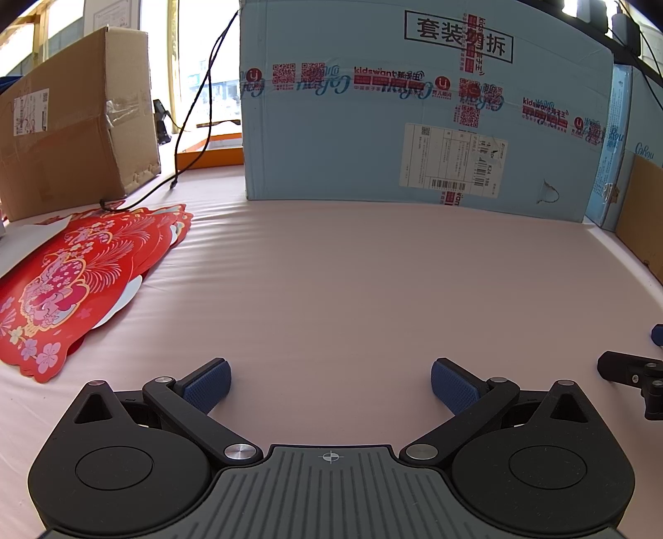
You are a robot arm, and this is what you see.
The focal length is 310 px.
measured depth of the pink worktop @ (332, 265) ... 0.24 m
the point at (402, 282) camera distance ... 0.22 m
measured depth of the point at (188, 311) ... 0.19 m
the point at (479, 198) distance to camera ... 0.34 m
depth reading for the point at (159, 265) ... 0.24 m
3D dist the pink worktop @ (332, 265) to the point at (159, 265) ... 0.15 m
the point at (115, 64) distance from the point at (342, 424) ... 0.53 m
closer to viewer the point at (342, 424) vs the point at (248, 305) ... the point at (342, 424)
